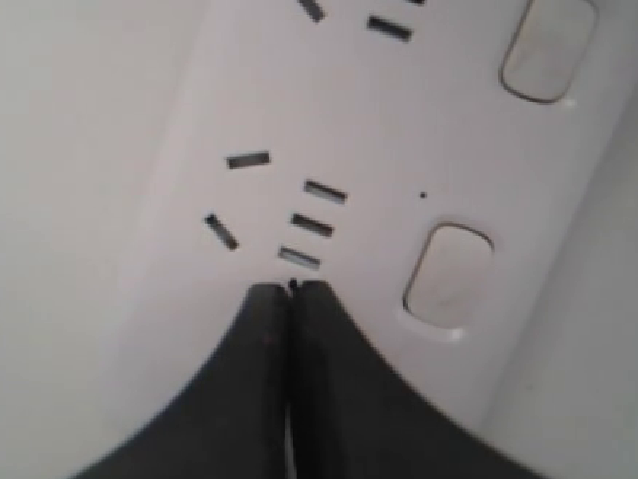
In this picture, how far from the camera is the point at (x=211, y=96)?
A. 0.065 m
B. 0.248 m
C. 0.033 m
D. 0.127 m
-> D
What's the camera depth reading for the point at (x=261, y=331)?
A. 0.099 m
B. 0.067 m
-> A
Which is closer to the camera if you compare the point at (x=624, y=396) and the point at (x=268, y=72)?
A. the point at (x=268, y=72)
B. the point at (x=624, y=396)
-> A
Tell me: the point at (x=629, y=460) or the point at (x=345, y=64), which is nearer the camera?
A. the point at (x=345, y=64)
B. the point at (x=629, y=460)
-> A
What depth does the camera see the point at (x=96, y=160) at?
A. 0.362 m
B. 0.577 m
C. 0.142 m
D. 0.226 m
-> C
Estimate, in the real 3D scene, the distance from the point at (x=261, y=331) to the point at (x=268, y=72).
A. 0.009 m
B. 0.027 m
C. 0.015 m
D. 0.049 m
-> D
